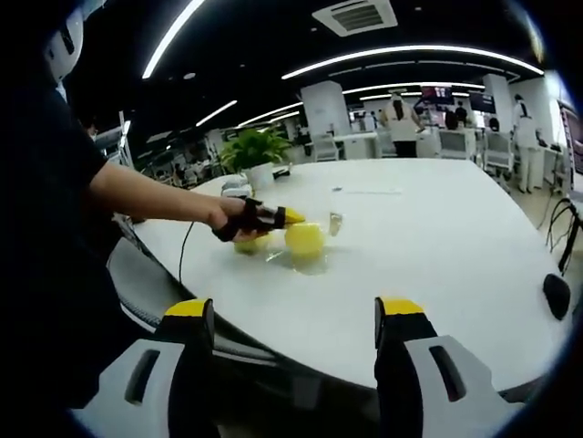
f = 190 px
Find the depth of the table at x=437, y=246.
~29.9 cm
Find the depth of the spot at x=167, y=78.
~233.5 cm
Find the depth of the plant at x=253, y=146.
~89.1 cm
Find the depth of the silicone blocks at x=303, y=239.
~37.3 cm
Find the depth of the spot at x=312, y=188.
~80.9 cm
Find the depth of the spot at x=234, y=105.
~486.7 cm
